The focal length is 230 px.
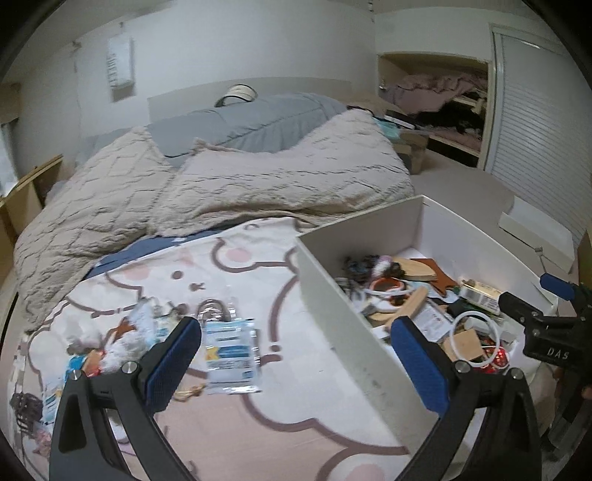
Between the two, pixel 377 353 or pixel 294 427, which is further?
pixel 294 427

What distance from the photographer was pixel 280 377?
24.5 cm

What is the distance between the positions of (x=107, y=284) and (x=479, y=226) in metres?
0.946

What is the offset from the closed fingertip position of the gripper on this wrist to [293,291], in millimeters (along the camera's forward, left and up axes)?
(224, 1, -24)

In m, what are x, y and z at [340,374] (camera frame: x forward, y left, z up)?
(0.244, -0.056, -0.146)

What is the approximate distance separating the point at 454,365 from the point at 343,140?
61.5cm

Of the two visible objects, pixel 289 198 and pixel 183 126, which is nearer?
pixel 289 198

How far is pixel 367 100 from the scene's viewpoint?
1.024 metres

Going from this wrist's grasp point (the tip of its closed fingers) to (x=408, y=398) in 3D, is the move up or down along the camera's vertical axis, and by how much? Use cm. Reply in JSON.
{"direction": "down", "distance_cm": 8.3}

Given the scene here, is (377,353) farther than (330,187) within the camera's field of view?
No

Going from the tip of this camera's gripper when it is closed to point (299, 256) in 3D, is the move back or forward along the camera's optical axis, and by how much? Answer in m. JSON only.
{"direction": "forward", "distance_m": 0.148}

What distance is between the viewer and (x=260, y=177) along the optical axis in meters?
0.526

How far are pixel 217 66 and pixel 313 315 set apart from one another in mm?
1168

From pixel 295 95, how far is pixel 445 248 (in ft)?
2.817

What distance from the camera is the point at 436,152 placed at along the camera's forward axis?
40.42 inches

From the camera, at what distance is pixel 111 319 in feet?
0.998

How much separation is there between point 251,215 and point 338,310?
1.032ft

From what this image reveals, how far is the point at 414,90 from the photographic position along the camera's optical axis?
914 millimetres

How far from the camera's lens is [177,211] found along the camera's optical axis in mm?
483

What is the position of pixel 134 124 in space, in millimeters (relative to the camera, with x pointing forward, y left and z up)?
(763, 774, 627)

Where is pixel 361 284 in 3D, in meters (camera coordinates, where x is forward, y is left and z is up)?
(0.328, -0.101, -0.046)

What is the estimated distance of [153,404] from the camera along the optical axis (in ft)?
0.179

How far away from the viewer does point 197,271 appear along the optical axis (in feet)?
1.283

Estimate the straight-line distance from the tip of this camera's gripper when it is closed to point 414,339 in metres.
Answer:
0.070

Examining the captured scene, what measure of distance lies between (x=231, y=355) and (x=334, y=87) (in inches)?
55.28

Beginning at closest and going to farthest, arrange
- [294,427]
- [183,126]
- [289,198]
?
[294,427]
[289,198]
[183,126]

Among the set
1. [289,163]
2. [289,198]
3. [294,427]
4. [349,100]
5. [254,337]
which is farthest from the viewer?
[349,100]
